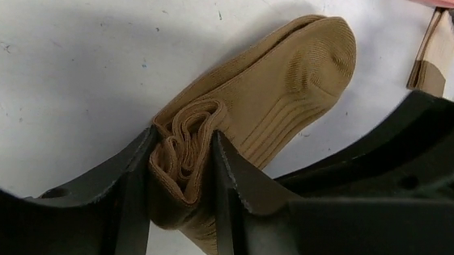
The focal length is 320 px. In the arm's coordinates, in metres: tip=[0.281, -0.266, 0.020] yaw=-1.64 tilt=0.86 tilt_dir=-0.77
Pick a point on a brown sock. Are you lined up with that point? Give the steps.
Brown sock: at (260, 97)
Where the gripper would land if lowered vertically: (184, 136)
Offset right in the image ≈ 0.049 m
Offset up in the image ≈ 0.011 m
Image right, in the arm's axes = (cos(yaw), sin(yaw)) = (cos(-1.64), sin(-1.64)) = (-0.069, -0.998)
Image up, in the arm's axes = (-sin(yaw), cos(yaw)) = (0.998, -0.069)
Move = offset right * image right + offset up * image up = 0.049 * (-0.069, -0.998) + 0.011 * (0.998, -0.069) = (0.008, -0.050) m
New position = tip + move = (0.281, -0.266) + (0.008, -0.050) = (0.289, -0.316) m
Distance to move = sqrt(0.008^2 + (-0.050)^2) = 0.051 m
Lined up (within 0.02 m)? 0.051 >= 0.02, so no
